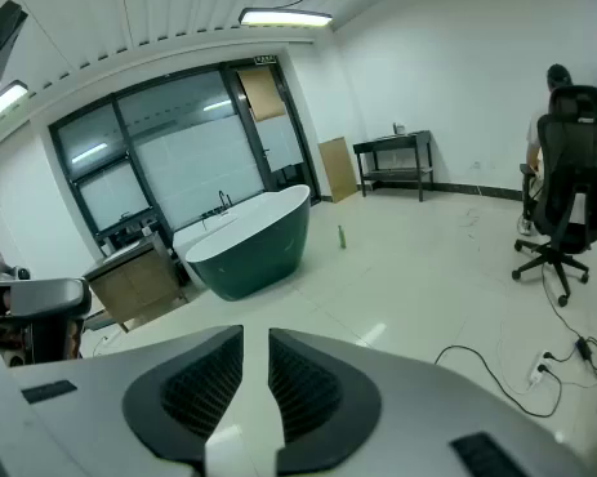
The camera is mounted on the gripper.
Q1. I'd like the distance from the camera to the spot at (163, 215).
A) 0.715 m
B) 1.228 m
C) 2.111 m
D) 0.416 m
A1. C

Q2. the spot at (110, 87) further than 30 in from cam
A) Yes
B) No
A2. A

